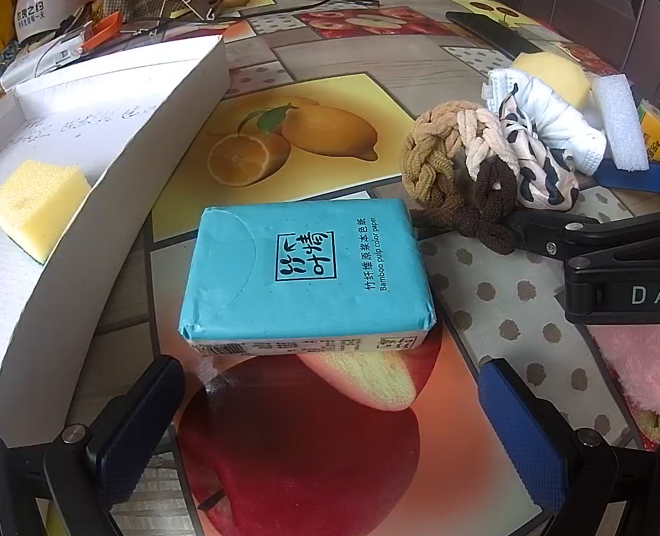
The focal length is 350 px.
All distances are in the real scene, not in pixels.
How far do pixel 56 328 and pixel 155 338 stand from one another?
0.125 feet

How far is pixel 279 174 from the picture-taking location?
6.51 inches

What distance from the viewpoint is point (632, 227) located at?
3.41 inches

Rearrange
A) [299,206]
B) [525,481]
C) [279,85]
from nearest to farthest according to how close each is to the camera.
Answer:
[525,481], [299,206], [279,85]

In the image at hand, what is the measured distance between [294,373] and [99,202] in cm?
9.2

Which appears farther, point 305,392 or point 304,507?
point 305,392

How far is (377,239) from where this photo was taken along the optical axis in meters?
0.107

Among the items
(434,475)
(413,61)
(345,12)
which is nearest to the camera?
(434,475)

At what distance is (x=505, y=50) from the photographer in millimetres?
286

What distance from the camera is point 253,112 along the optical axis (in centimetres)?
20.2

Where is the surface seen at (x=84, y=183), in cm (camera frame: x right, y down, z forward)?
(-11.4, -3.9, 13.2)

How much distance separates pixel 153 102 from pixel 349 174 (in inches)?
6.51

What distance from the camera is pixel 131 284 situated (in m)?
0.130

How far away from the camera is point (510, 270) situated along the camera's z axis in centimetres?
13.5

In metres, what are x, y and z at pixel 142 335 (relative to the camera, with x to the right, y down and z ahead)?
(-0.070, 0.025, 0.117)

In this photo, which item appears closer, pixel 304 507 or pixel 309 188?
pixel 304 507

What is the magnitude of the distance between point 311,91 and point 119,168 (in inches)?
5.80

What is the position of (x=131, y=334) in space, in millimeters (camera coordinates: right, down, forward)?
(-75, 25, 117)

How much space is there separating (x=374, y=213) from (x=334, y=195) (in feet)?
0.159

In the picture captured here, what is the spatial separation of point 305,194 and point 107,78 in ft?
0.708

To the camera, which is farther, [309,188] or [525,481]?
[309,188]

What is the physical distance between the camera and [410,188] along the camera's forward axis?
14.3 centimetres

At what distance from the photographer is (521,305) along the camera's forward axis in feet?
0.412
